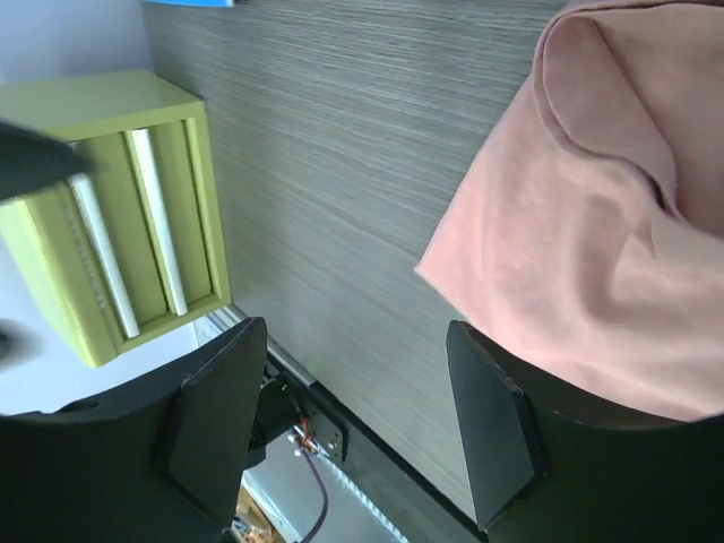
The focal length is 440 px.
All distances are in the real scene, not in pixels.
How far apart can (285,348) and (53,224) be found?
0.272m

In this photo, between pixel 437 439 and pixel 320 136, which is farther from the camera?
pixel 437 439

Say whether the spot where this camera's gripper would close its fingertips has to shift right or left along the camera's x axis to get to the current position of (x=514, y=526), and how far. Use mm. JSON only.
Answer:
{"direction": "right", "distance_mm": 32}

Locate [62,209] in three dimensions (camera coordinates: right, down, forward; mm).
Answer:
(-277, -56, 403)

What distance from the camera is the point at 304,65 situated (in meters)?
0.318

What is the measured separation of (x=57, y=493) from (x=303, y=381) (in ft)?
1.609

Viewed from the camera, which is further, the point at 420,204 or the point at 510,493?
the point at 420,204

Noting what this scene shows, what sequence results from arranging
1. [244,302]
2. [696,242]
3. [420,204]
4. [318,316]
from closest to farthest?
1. [696,242]
2. [420,204]
3. [318,316]
4. [244,302]

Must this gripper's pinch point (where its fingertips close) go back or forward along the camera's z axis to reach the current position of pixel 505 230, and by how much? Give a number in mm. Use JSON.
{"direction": "forward", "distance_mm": 72}

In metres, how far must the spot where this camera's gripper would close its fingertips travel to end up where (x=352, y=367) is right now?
0.297

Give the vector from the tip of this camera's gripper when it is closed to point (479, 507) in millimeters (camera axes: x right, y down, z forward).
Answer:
(32, 41, -40)

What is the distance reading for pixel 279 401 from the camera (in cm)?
53.1

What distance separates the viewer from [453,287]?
0.277 meters

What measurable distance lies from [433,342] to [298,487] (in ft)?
1.654

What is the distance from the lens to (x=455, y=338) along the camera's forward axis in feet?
0.453

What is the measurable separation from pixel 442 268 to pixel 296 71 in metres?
0.184

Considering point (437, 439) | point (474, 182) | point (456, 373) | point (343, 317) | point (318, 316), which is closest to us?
point (456, 373)

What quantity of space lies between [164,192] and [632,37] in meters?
0.445

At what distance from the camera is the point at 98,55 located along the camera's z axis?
49.6cm

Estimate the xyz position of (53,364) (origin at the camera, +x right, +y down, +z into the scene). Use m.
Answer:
(-0.457, 0.138, 0.646)

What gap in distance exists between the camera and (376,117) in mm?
287

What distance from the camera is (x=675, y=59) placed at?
159 millimetres

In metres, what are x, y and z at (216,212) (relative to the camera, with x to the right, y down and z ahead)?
(-0.175, -0.070, 0.525)

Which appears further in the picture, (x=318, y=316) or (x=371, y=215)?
(x=318, y=316)

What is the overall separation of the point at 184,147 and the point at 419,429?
371 millimetres

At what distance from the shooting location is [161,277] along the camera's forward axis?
53.2 cm

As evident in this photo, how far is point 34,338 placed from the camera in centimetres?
61.2
